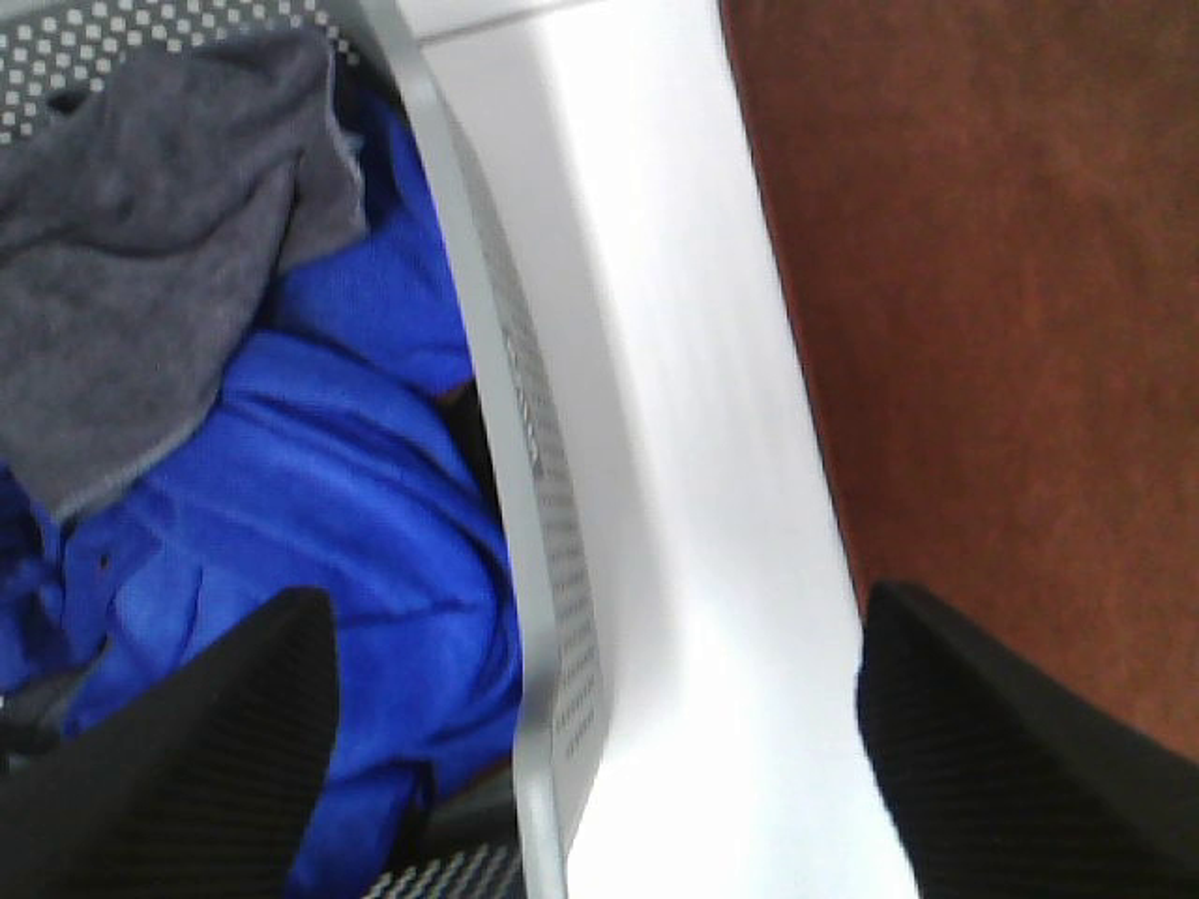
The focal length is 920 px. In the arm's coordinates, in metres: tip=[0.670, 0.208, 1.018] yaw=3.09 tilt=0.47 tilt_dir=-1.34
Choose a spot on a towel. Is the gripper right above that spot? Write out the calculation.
Towel: pixel (338, 506)
Where the gripper would land: (672, 538)
Gap right in the picture: about -0.116 m
Gap up in the picture: about 0.014 m
Picture right, in the arm's axes = (cos(yaw), sin(yaw)) = (cos(3.09), sin(3.09)) = (-0.999, 0.052)
Picture up, in the arm's axes = (-sin(yaw), cos(yaw)) = (-0.052, -0.999)
Move = gap right * picture right + gap up * picture up = -0.116 * (-0.999, 0.052) + 0.014 * (-0.052, -0.999) = (0.115, -0.020) m
New position = tip + move = (0.670, 0.208) + (0.115, -0.020) = (0.785, 0.188) m
Length of the move = sqrt(0.115^2 + (-0.020)^2) = 0.117 m
Lined up (within 0.02 m)? 0.117 >= 0.02, so no
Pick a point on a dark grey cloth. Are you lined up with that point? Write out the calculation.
Dark grey cloth: pixel (141, 263)
Where the gripper would land: (672, 538)
Gap right in the picture: about -0.209 m
Gap up in the picture: about 0.108 m
Picture right, in the arm's axes = (cos(yaw), sin(yaw)) = (cos(3.09), sin(3.09)) = (-0.999, 0.052)
Picture up, in the arm's axes = (-sin(yaw), cos(yaw)) = (-0.052, -0.999)
Move = gap right * picture right + gap up * picture up = -0.209 * (-0.999, 0.052) + 0.108 * (-0.052, -0.999) = (0.203, -0.119) m
New position = tip + move = (0.670, 0.208) + (0.203, -0.119) = (0.873, 0.089) m
Length of the move = sqrt(0.203^2 + (-0.119)^2) = 0.235 m
Lined up (within 0.02 m)? 0.235 >= 0.02, so no
